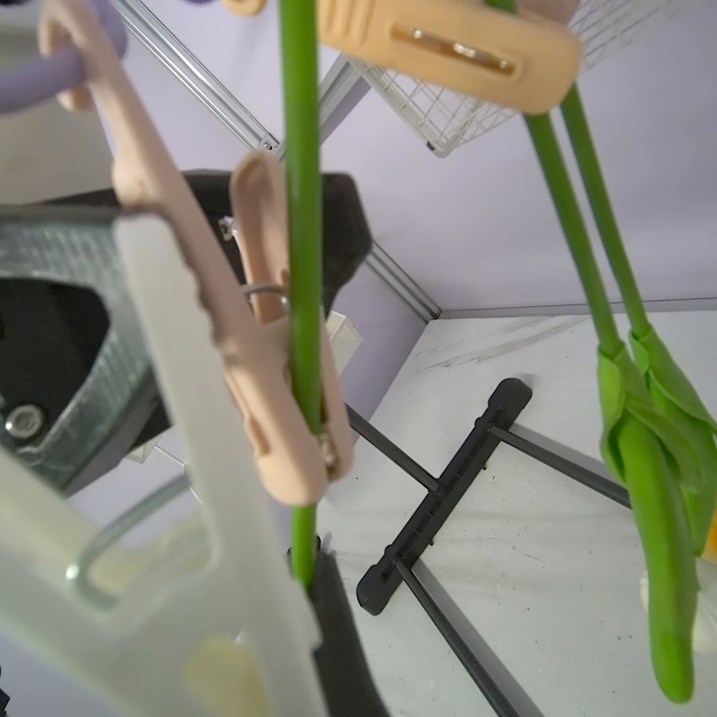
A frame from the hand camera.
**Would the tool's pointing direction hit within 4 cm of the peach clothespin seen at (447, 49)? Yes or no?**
no

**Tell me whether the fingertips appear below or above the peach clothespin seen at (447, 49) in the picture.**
below

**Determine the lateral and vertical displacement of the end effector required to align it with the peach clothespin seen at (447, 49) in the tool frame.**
2.8 cm right; 10.2 cm up

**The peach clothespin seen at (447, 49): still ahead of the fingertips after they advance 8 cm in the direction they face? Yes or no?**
no

